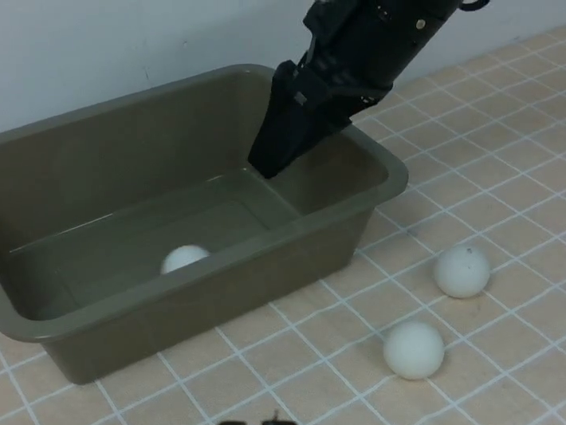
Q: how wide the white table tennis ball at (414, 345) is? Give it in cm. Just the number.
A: 4.0
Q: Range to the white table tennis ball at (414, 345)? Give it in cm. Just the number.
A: 48.4
